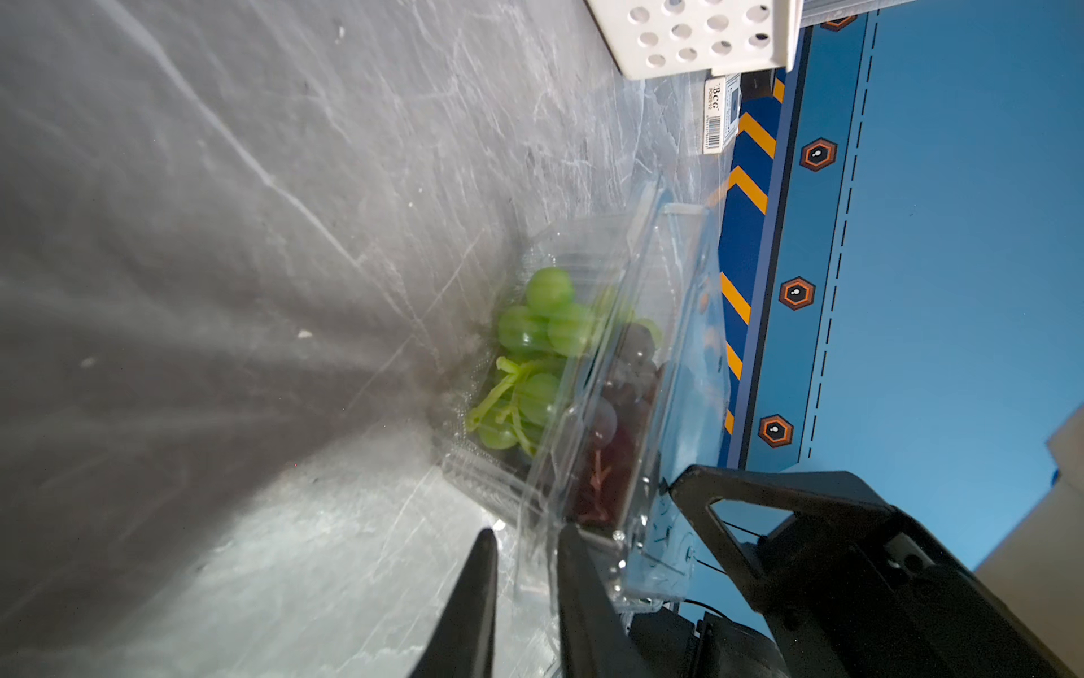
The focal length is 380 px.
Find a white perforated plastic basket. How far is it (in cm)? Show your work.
Position in the image: (664, 36)
Opposite edges: (606, 39), (796, 39)
Apparent span = 796 - 606 = 190 px
Actual span ≈ 8.4 cm
Distance = focal length * actual span / apparent span = 380 * 8.4 / 190 = 16.8 cm
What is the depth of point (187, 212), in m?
0.073
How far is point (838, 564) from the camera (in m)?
0.151
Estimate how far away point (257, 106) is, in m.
0.080
